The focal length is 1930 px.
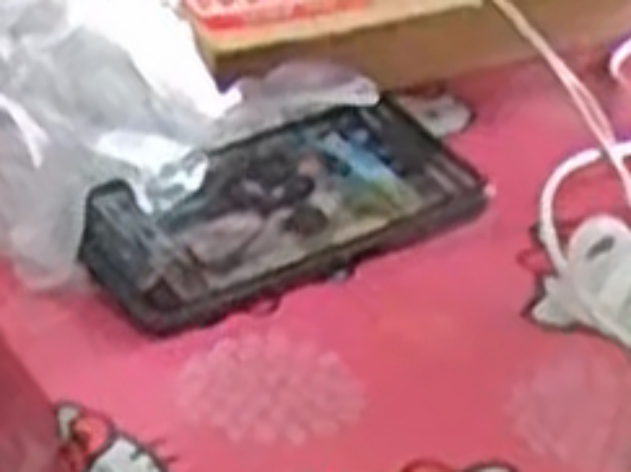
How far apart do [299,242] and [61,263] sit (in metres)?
0.090

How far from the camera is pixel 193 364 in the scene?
67.2 cm

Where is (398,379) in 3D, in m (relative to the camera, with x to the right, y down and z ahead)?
(0.028, 0.049, 0.665)

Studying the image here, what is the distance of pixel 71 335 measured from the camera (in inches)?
27.02

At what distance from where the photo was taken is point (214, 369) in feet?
2.204

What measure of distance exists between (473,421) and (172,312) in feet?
0.393

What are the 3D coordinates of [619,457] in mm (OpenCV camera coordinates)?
(97, 71, 621)

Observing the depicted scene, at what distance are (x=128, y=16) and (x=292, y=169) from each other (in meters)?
0.096

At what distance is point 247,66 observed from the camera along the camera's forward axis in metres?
0.753

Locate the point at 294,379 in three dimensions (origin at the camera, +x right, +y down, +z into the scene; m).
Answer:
(-0.007, 0.049, 0.664)

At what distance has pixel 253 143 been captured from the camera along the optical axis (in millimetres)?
756

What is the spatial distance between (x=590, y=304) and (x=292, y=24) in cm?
16.8

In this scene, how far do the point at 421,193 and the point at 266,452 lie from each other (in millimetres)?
167

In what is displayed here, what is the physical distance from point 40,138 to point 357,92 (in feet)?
0.435

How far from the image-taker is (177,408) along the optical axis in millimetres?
649

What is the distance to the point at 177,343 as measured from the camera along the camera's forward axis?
0.681 m

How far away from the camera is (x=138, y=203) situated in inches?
28.50

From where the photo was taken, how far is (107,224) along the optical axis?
719 millimetres
